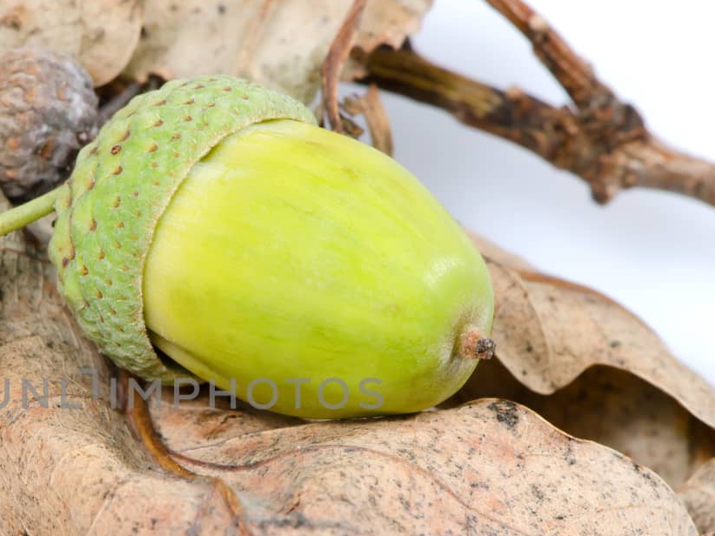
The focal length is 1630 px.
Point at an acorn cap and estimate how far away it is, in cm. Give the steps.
Pixel: (142, 198)
Edge pixels: (80, 326), (208, 76)
Size in pixels = sqrt((208 - 80)^2 + (326 - 76)^2) = 281 px
Actual size ≈ 1.8 cm
Distance = focal length * actual size / size in pixels = 1630 * 1.8 / 281 = 10.4 cm
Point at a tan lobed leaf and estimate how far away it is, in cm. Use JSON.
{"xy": [630, 396], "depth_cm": 12.3}
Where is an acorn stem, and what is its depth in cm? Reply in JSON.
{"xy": [3, 224], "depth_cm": 10.6}
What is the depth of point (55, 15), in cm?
12.4
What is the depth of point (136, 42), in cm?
12.6
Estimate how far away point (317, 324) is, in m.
0.097
